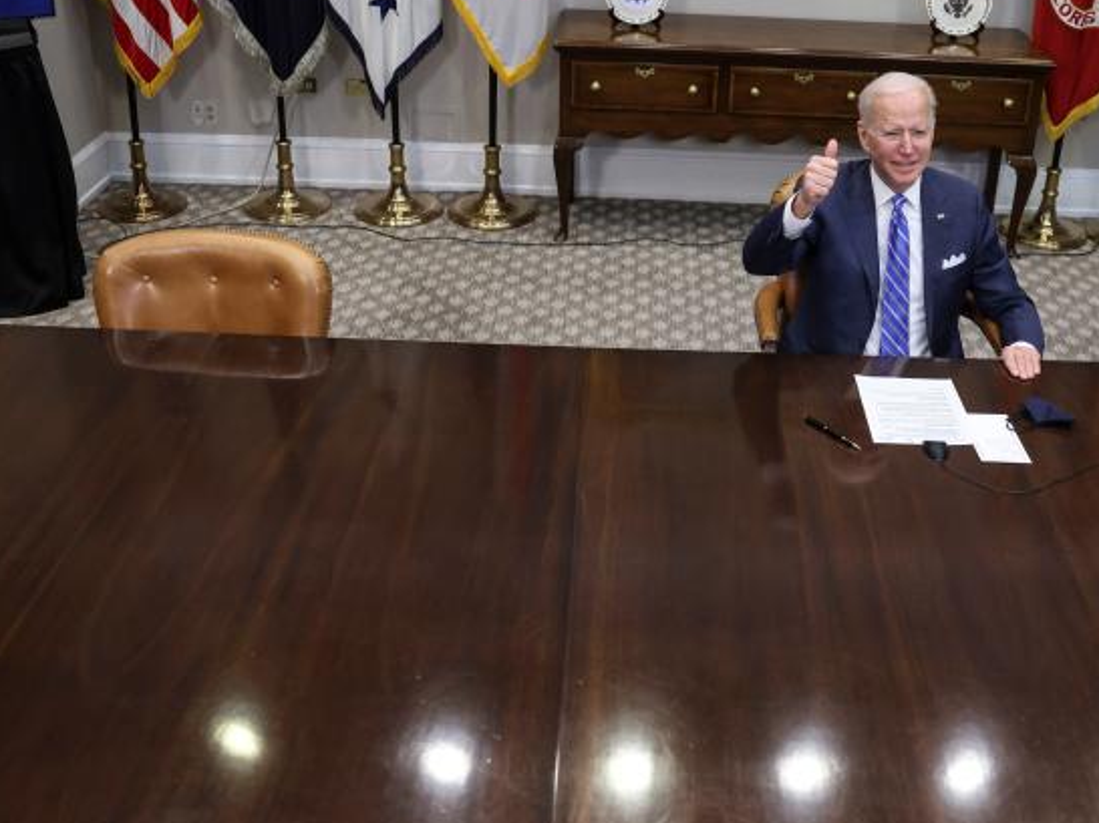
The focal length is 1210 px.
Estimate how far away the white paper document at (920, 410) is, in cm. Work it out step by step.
Endpoints: (862, 410), (967, 413)
True size ≈ 18.1 cm
Size in pixels = sqrt((967 - 862)^2 + (413 - 410)^2) = 105 px
Depth = focal length * true size / size in pixels = 1210 * 18.1 / 105 = 208.6 cm
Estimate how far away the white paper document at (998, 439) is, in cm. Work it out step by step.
Endpoints: (966, 415), (1031, 461)
True size ≈ 13.2 cm
Size in pixels = sqrt((1031 - 966)^2 + (461 - 415)^2) = 80 px
Depth = focal length * true size / size in pixels = 1210 * 13.2 / 80 = 199.7 cm
